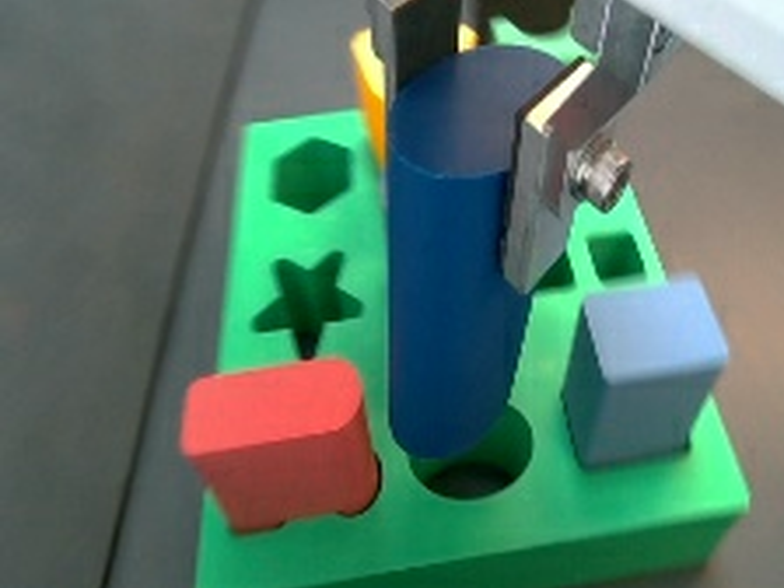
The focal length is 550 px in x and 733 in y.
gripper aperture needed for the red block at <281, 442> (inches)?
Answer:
2.5 in
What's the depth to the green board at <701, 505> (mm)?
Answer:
227 mm
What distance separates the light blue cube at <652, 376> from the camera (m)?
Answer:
0.200 m
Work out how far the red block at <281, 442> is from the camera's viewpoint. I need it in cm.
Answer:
19.1 cm
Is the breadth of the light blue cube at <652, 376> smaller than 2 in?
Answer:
no
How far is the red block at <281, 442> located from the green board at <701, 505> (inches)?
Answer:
6.7 in
